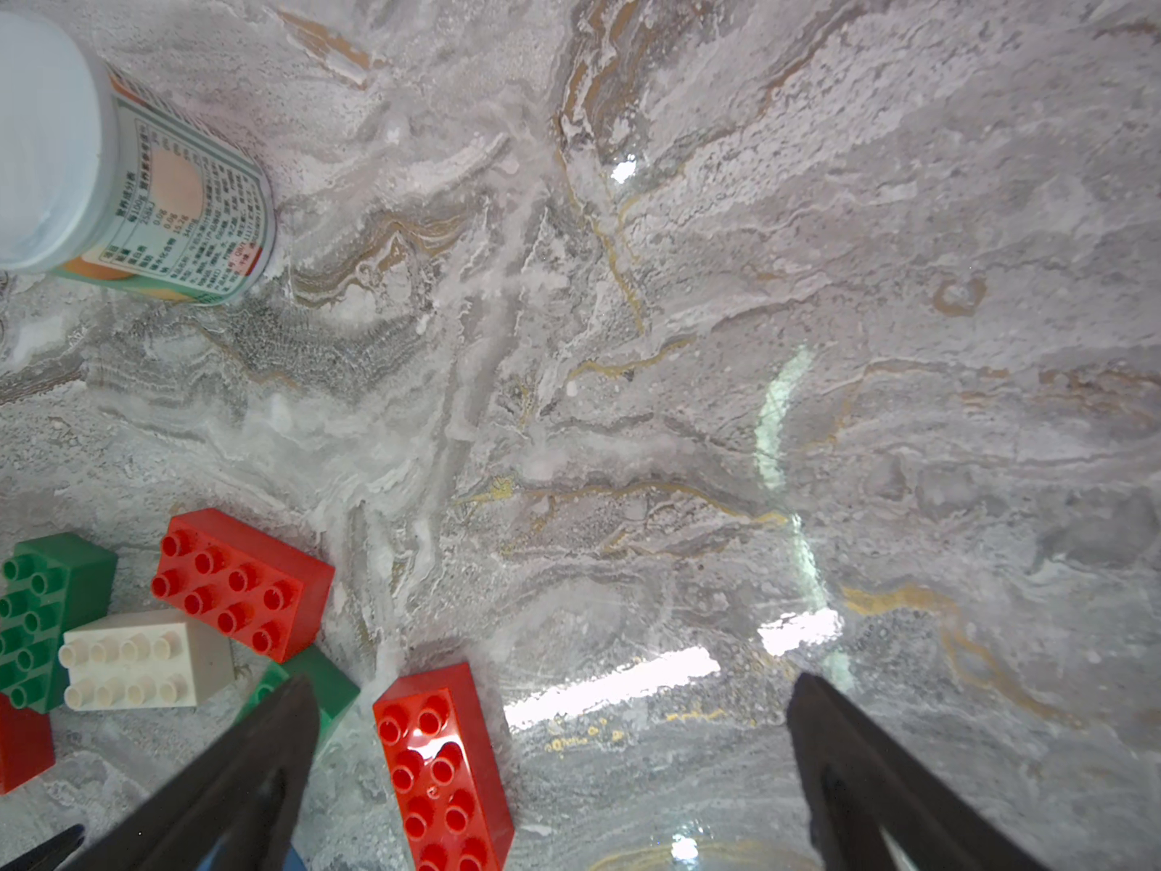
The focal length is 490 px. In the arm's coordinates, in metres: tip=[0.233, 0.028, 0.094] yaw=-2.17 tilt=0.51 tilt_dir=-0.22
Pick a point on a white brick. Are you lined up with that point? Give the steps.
White brick: at (138, 660)
Going straight down, the gripper lands at: (598, 579)
Offset right in the image ~ -0.181 m
Offset up in the image ~ -0.036 m
Image right, in the arm's axes = (cos(yaw), sin(yaw)) = (cos(-2.17), sin(-2.17)) = (-0.564, -0.826)
Image up, in the arm's axes = (-sin(yaw), cos(yaw)) = (0.826, -0.564)
Move = offset right * image right + offset up * image up = -0.181 * (-0.564, -0.826) + (-0.036) * (0.826, -0.564) = (0.072, 0.170) m
New position = tip + move = (0.233, 0.028) + (0.072, 0.170) = (0.305, 0.198) m
Length of the move = sqrt(0.072**2 + 0.170**2) = 0.185 m
Lined up (within 0.02 m)? 0.185 >= 0.02, so no
